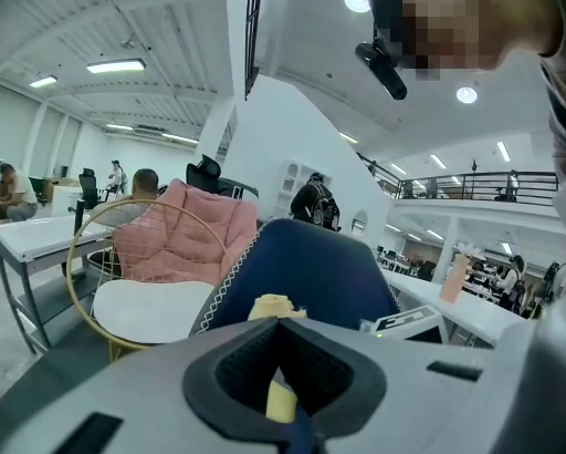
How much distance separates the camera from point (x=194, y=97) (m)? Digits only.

2.224

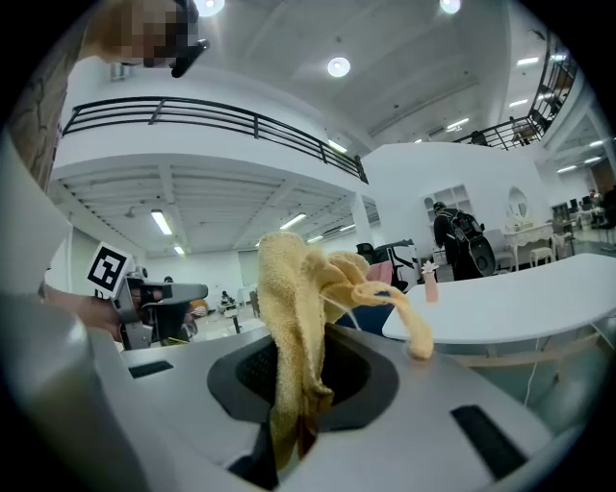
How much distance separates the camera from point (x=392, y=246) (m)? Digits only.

2.183

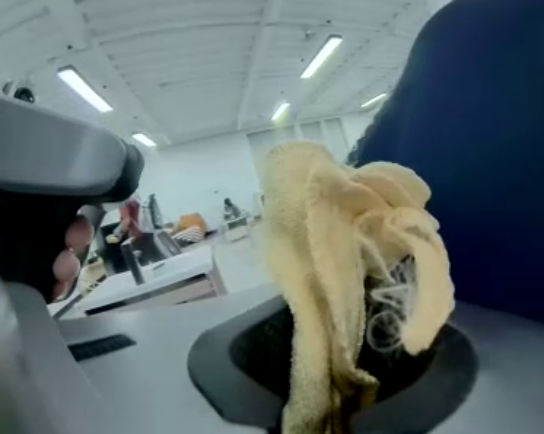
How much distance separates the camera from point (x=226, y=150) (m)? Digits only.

5.516

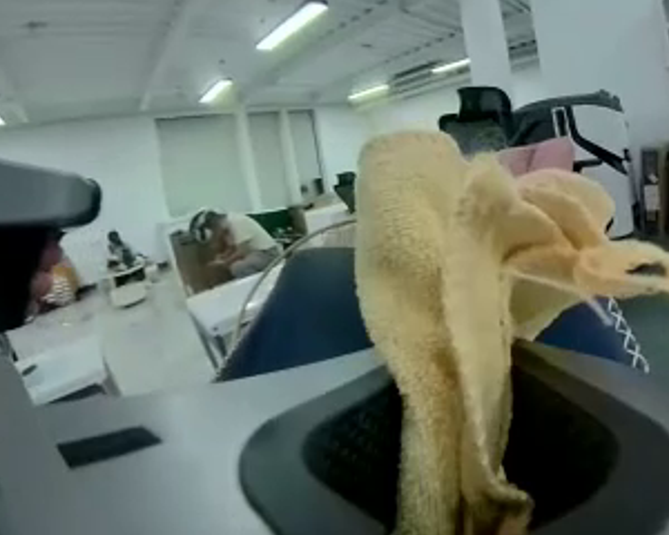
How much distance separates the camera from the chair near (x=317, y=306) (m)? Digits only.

0.284

